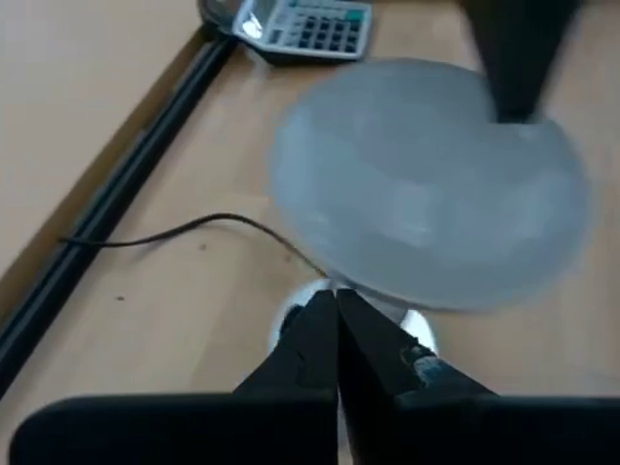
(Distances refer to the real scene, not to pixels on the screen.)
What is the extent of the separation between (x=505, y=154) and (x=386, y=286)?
1.92 inches

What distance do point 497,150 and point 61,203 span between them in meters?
0.386

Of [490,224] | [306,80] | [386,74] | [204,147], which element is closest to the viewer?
[490,224]

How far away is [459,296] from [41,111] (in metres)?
0.541

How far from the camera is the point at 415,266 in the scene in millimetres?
99

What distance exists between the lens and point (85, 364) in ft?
0.914

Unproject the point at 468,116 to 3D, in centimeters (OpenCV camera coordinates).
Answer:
(4.4, -3.2, 11.7)

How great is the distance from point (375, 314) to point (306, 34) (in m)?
0.444

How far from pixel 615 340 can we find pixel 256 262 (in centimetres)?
23.2

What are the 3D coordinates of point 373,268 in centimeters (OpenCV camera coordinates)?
(1.5, 0.9, 10.0)

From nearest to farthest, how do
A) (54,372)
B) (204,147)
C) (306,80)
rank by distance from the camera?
(54,372)
(204,147)
(306,80)

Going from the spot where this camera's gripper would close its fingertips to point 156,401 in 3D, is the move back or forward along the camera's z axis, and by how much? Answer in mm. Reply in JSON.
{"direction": "back", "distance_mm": 74}

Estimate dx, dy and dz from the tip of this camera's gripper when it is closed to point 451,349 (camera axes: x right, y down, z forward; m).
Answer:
(0.079, 0.051, 0.146)

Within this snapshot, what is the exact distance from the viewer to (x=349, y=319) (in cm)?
8.6

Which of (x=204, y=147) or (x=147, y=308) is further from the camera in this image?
(x=204, y=147)

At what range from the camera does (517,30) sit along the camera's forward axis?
0.101 metres

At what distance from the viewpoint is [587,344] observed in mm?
247

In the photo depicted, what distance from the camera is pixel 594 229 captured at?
29.2 centimetres

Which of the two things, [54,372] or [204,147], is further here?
[204,147]

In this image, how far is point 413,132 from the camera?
0.115 m

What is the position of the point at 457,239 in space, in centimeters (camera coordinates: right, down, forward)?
(3.5, 0.2, 10.0)

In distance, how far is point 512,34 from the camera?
3.98 inches

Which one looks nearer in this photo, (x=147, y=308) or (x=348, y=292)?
(x=348, y=292)

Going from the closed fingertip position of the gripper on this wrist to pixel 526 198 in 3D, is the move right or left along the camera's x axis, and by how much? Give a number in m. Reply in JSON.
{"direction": "right", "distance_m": 0.046}

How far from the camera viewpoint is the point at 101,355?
282mm

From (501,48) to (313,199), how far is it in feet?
0.191

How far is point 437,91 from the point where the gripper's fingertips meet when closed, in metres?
0.069
